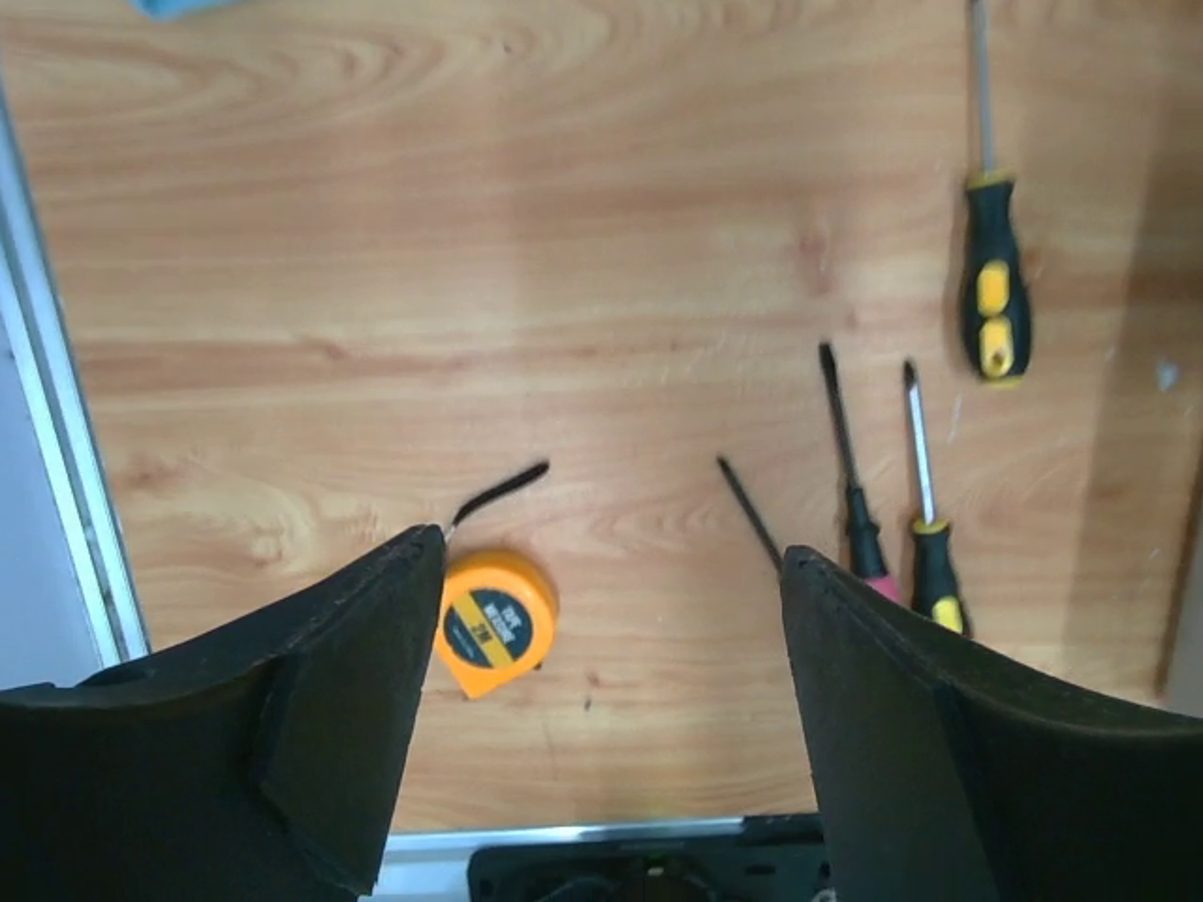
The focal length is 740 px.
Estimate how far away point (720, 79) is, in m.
0.288
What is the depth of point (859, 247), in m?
0.306
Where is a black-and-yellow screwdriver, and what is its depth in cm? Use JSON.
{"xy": [997, 309], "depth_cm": 29.2}
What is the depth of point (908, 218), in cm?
30.3
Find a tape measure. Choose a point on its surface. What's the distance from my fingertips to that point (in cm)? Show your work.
Where the fingertips would meet: at (609, 549), depth ≈ 14.9 cm
Tape measure: at (499, 611), depth ≈ 33.2 cm
Forward = object depth - fingertip depth = 33.2 - 14.9 = 18.3 cm
Right of the fingertips ≈ -5.1 cm
Down from the fingertips ≈ 5.1 cm
Distance = √(forward² + right² + down²) = √(18.3² + (-5.1)² + 5.1²) = 19.7 cm
